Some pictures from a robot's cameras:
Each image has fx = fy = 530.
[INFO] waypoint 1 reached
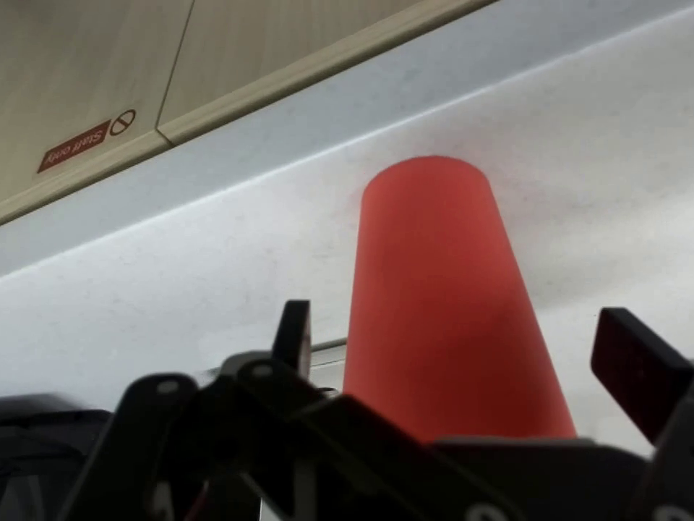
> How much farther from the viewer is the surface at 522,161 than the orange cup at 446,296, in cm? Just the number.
5.9
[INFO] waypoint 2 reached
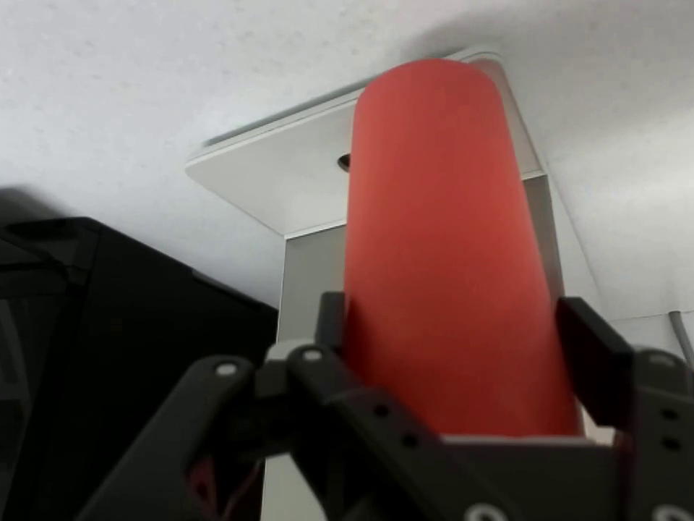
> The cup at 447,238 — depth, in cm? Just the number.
15.4
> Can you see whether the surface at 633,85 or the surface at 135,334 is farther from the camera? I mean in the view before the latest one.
surface at 135,334
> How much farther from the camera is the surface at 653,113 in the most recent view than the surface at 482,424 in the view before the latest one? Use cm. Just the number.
13.9
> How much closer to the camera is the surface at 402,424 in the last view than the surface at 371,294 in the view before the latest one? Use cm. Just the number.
8.8
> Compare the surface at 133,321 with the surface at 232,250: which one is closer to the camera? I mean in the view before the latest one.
surface at 232,250
